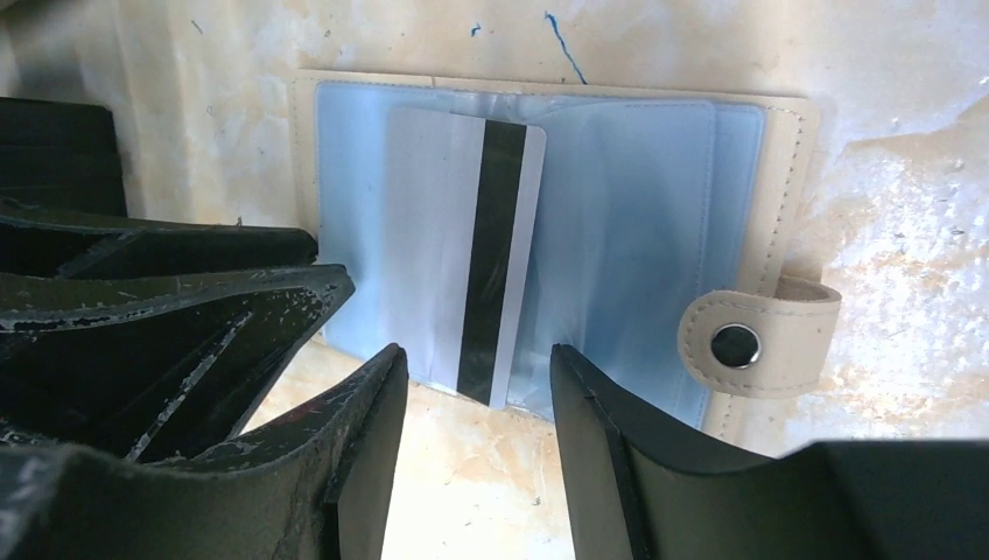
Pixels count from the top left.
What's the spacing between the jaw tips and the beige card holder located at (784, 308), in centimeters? The beige card holder is 8.0 centimeters away.
